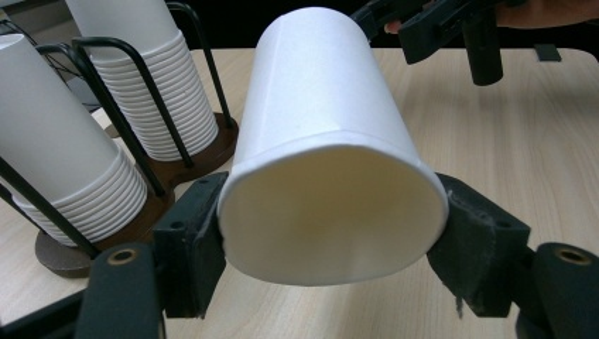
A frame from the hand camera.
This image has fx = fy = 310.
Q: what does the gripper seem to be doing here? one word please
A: grasping
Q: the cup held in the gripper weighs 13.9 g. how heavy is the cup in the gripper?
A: 13.9 g
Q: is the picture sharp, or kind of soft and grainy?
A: it's a bit soft and low-res, but the main objects are still easy to make out.
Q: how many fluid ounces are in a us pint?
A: there are 16 us fluid ounces in a us pint.
Q: depth from camera for the cup seen at column 325, row 133
Measure in centimeters.
A: 5.8
Q: How far back from the lens is point column 294, row 116 (centimeters)?
A: 6.5
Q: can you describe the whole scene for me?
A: a dark gripper is holding a white paper cup with its open end facing the camera, above a light wood-look table. on the left, stacks of similar cups sit in a holder with a brown base and dark rods. part of another dark device and a bit of a hand show up near the top right.
Q: The cup seen at column 325, row 133 is how far from point column 365, row 223 (centimeters)?
A: 2.8
Q: Need to know the nearer one: point column 147, row 126 or point column 37, row 93.
A: point column 37, row 93
